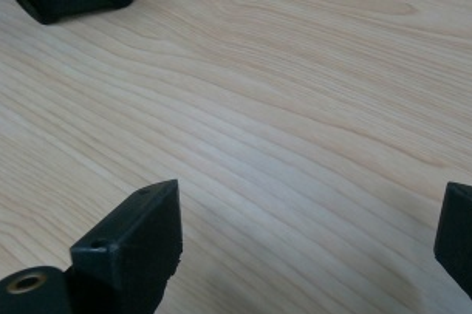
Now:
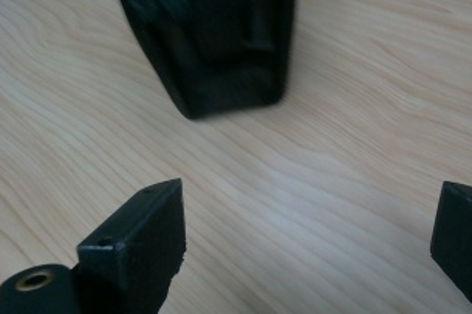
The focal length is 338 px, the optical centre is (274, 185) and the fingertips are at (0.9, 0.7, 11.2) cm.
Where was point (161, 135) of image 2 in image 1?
[13, 38]
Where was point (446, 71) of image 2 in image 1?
out of view
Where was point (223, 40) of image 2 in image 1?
out of view
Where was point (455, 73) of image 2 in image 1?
out of view
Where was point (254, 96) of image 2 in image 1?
[105, 1]
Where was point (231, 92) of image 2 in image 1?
out of view
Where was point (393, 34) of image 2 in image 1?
out of view
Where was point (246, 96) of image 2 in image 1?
[98, 1]
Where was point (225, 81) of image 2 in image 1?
out of view
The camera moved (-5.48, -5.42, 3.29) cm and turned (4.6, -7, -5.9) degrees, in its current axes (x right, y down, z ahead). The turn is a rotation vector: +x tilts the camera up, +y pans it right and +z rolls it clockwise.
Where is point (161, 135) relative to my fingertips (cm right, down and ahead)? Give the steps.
In image 1: (13, 38)
Lens distortion: small
Corrected for the turn = (13, 38) rotated by (-4.6, 7, 5.9) degrees = (93, 58)
Shift in y = 58 − 135 = -77 px
Pixels from centre = 58 − 185 = -127 px
Depth = (focal length × move down − pixels from centre × move ahead) ÷ shift = (338 × (-5.42) − (-127) × 3.29) ÷ (-77) = (-1831.96 − (-417.83)) ÷ (-77) = -1414.13 ÷ (-77) = 18.4 cm
Right of the camera = (x − centre x) × depth ÷ focal length = (161 − 274) × 18.4 ÷ 338 = -6.2 cm
Down from the camera = (y − centre y) × depth ÷ focal length = (135 − 185) × 18.4 ÷ 338 = -2.7 cm
Offset = (right, down, depth) − fingertips = (-6.2, -2.7, 18.4) − (0.9, 0.7, 11.2) = (-7.1, -3.4, 7.2) cm
Is that point where the fingertips would close? no
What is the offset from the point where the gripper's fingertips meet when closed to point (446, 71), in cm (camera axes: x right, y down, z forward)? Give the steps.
In image 1: out of view, so can't triangulate
Depth ≈ 19.1 cm
Right of the camera = (x − centre x) × depth ÷ focal length = (446 − 274) × 19.1 ÷ 338 = 9.7 cm
Down from the camera = (y − centre y) × depth ÷ focal length = (71 − 185) × 19.1 ÷ 338 = -6.4 cm
Offset = (right, down, depth) − fingertips = (9.7, -6.4, 19.1) − (0.9, 0.7, 11.2) = (8.8, -7.1, 7.9) cm
Is that point where the fingertips would close? no
